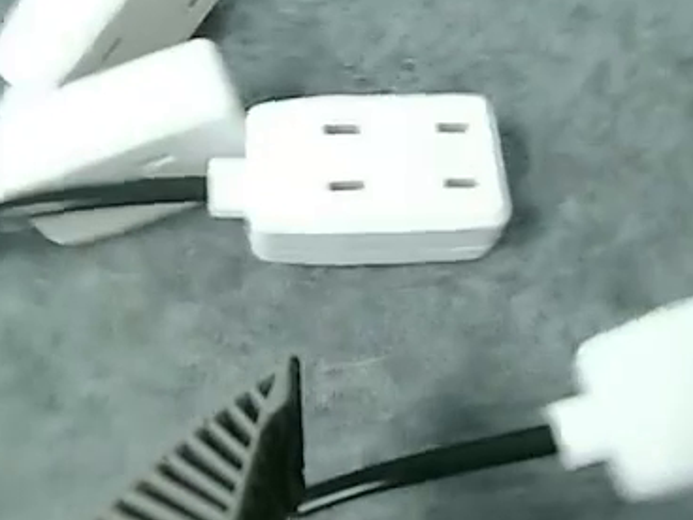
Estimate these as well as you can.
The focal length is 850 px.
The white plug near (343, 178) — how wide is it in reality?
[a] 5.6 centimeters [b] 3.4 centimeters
b
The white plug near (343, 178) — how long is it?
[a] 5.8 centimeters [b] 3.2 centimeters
a
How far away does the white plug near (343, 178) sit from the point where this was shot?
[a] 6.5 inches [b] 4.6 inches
a
